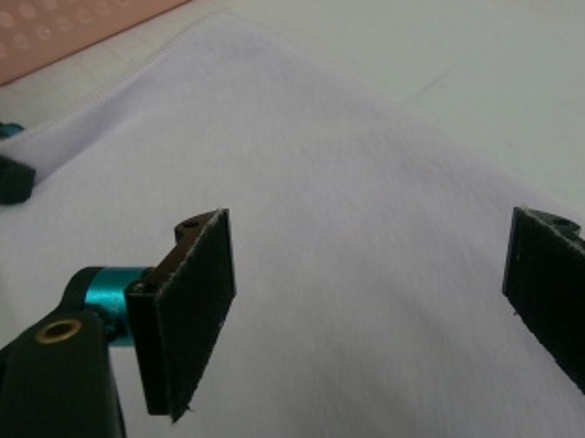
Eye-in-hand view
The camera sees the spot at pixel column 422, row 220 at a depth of 7 inches.
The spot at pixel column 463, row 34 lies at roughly 10 inches from the camera.
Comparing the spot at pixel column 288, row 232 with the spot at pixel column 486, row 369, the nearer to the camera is the spot at pixel column 486, row 369.
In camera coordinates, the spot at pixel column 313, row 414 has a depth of 5 inches.
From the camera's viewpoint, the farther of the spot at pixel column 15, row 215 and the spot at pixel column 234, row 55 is the spot at pixel column 234, row 55.
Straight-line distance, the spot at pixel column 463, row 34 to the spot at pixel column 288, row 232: 7 inches.
